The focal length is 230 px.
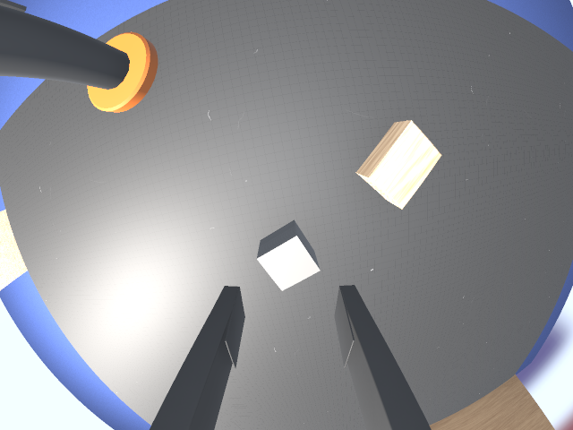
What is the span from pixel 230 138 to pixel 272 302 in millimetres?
188

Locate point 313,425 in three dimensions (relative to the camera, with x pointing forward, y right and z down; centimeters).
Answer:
(38.9, 6.4, 49.6)

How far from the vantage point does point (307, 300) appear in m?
0.265

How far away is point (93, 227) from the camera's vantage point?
23.1 cm

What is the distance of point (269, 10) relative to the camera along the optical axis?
16.9cm

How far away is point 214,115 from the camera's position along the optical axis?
0.659 feet

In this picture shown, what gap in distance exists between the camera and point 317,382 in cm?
32.2

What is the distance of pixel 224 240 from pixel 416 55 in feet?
0.953

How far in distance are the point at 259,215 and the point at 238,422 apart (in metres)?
0.502

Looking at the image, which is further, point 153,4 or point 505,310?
point 153,4

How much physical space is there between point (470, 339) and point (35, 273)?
0.876 meters

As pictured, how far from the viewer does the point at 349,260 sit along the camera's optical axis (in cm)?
25.0

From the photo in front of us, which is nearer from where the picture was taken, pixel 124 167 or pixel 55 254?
pixel 124 167

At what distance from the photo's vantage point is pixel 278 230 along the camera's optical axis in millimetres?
232

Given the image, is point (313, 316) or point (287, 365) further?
point (287, 365)

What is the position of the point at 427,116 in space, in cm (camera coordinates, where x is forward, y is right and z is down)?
(20.3, 15.1, -10.6)

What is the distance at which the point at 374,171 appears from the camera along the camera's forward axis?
0.185 metres
